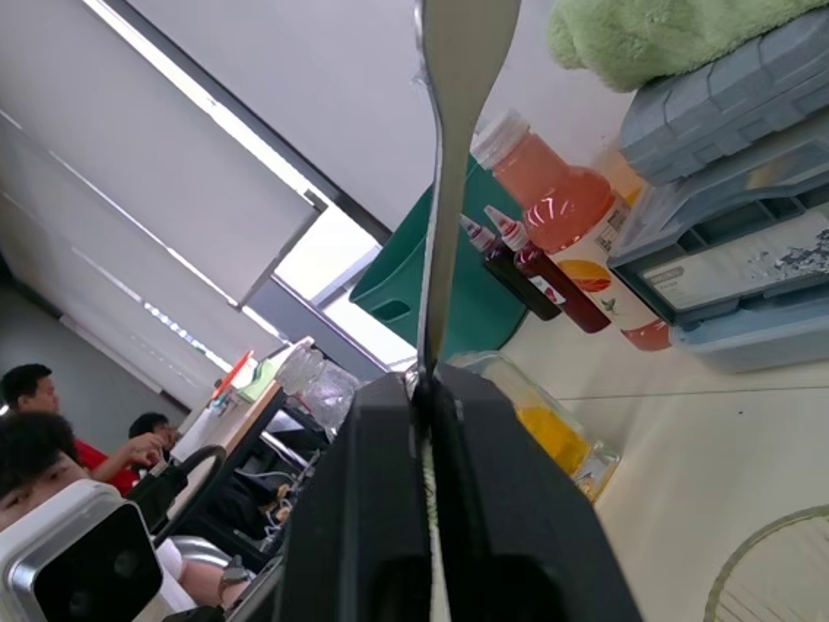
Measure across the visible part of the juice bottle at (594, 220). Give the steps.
Physical size: about 6.0 cm
Endpoints: (553, 260), (619, 196)
Apparent size = sqrt((619 - 553)^2 + (260 - 196)^2) = 92 px
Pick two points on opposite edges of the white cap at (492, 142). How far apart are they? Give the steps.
Physical size: about 4.0 cm
Endpoints: (476, 159), (520, 115)
Apparent size = sqrt((520 - 476)^2 + (159 - 115)^2) = 62 px
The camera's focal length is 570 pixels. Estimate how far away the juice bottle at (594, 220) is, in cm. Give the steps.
Distance from the camera = focal length * physical size / apparent size = 570 * 6.0 / 92 = 37.2 cm
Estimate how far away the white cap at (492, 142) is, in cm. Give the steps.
Distance from the camera = focal length * physical size / apparent size = 570 * 4.0 / 62 = 36.8 cm
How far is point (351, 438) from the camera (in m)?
0.07
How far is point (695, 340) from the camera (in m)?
0.34
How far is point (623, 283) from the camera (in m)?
0.36
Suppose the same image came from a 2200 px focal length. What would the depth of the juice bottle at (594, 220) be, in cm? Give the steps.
Distance from the camera = focal length * physical size / apparent size = 2200 * 6.0 / 92 = 143.5 cm
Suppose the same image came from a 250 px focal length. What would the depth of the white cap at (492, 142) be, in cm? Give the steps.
Distance from the camera = focal length * physical size / apparent size = 250 * 4.0 / 62 = 16.1 cm
